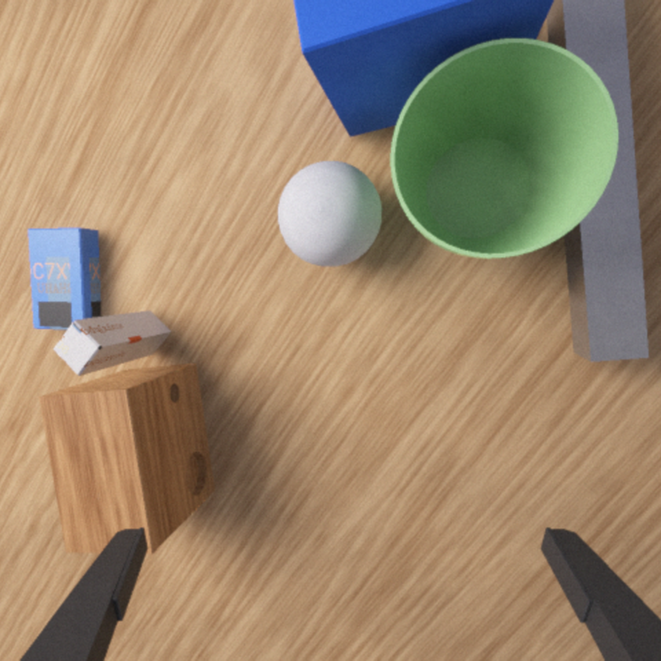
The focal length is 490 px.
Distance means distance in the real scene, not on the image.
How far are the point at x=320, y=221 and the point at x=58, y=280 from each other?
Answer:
~5.8 in
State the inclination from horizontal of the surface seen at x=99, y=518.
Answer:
~0°
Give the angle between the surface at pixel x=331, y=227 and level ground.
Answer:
~23°
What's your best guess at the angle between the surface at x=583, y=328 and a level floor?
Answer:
~89°
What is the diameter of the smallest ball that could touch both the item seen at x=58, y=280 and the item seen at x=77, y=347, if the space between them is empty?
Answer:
~0.7 in
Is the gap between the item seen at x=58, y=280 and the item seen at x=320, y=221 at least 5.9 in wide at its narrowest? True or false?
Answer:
false
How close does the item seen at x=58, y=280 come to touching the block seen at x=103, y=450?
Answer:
~1.0 in
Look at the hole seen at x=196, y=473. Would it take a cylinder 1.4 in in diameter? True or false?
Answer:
false
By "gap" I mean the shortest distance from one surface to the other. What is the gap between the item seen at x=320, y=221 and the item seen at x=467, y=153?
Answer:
~0.5 in
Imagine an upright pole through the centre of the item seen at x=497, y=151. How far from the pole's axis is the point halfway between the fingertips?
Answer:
~4.4 in
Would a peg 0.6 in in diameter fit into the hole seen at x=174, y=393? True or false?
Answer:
false
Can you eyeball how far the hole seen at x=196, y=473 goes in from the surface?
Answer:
~0.2 in
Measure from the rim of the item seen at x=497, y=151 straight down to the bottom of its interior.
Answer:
~2.5 in
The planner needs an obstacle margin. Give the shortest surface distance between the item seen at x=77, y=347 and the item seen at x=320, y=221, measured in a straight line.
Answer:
~3.2 in
